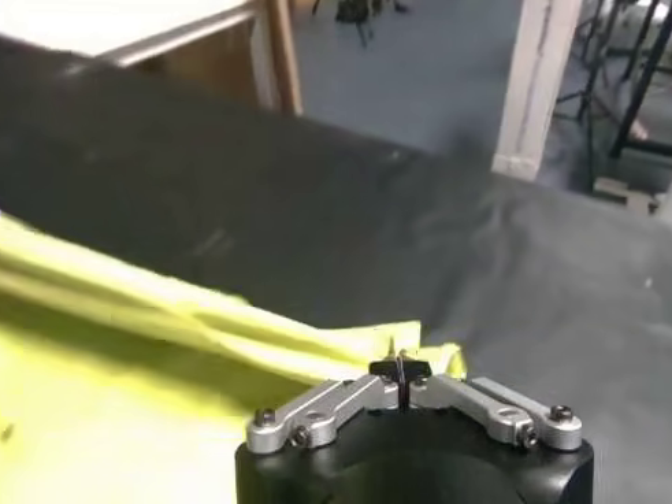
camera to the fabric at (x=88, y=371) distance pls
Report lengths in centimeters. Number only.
32.2
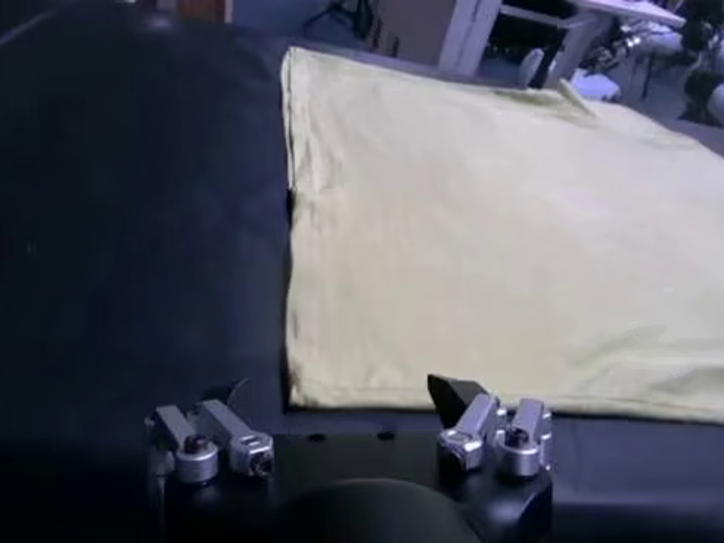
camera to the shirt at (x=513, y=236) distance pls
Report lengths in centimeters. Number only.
40.3
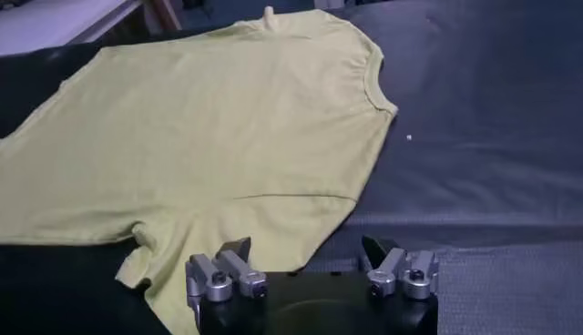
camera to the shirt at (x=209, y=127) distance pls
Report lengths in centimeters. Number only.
34.5
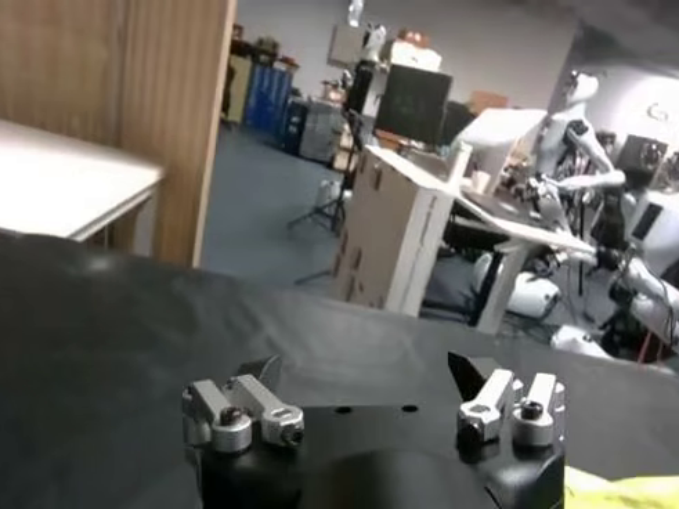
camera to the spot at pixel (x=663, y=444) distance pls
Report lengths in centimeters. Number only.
50.9
